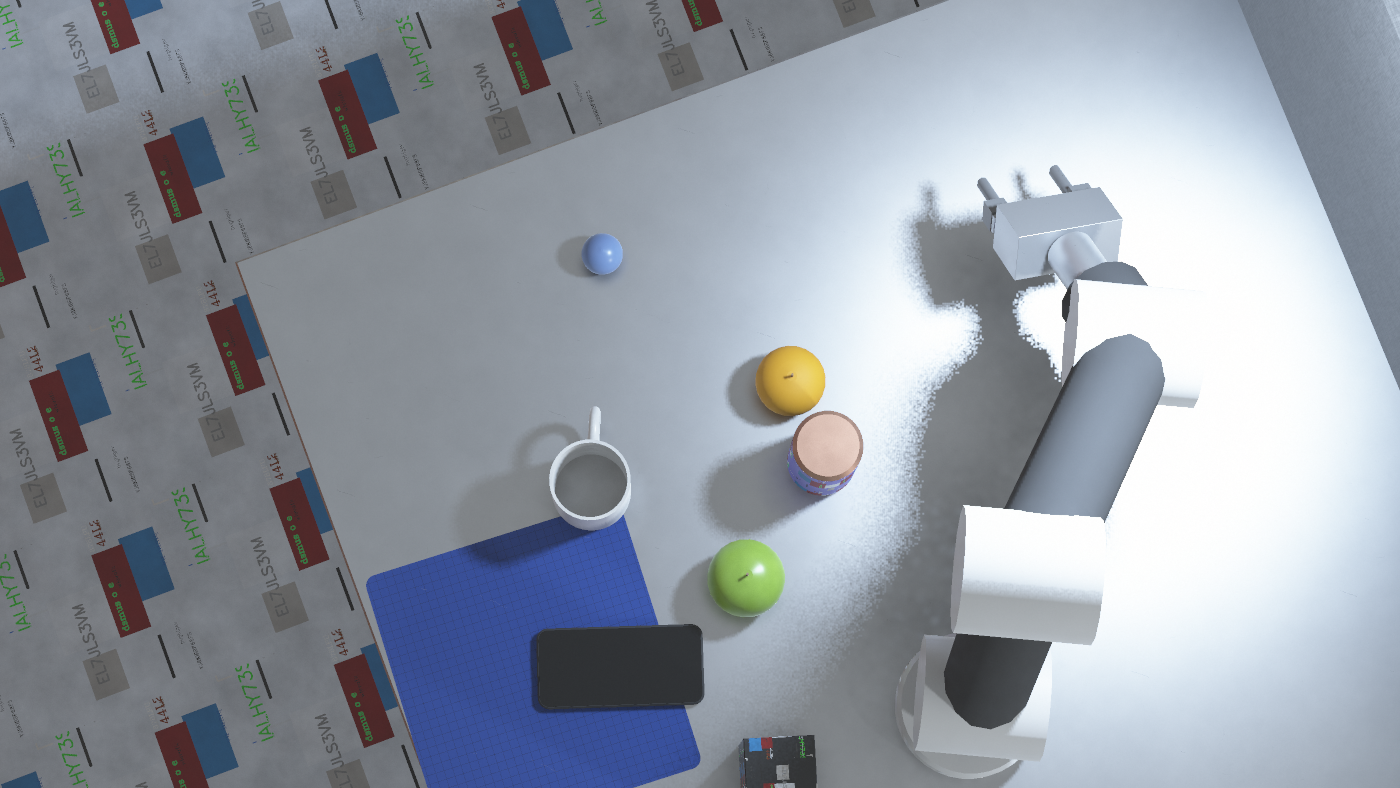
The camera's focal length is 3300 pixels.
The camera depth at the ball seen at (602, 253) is 3.16 m.
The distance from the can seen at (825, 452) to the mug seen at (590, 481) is 0.25 m.
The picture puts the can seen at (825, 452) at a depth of 3.05 m.
